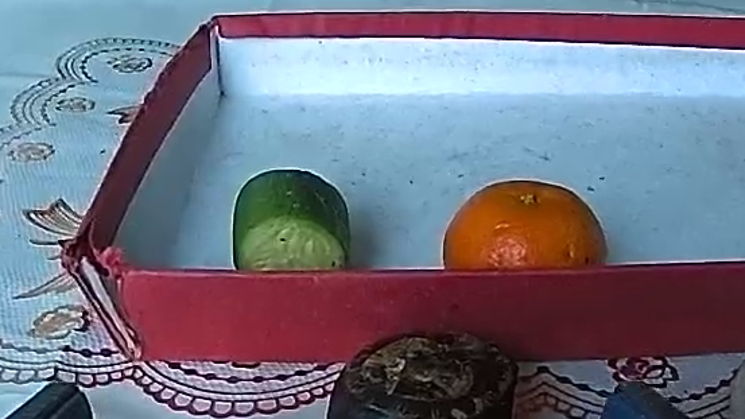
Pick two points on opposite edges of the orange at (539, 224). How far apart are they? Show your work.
True span ≈ 4.0 cm
Edge pixels: (449, 224), (598, 224)
Apparent span = 598 − 449 = 149 px
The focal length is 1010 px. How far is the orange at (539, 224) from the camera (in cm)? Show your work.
Distance from the camera = focal length × true span ÷ apparent span = 1010 × 4.0 ÷ 149 = 27.1 cm
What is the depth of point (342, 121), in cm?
40.0
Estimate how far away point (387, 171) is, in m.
0.360
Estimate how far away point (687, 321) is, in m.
0.251
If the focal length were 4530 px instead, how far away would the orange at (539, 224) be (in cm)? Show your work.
Distance from the camera = focal length × true span ÷ apparent span = 4530 × 4.0 ÷ 149 = 121.6 cm
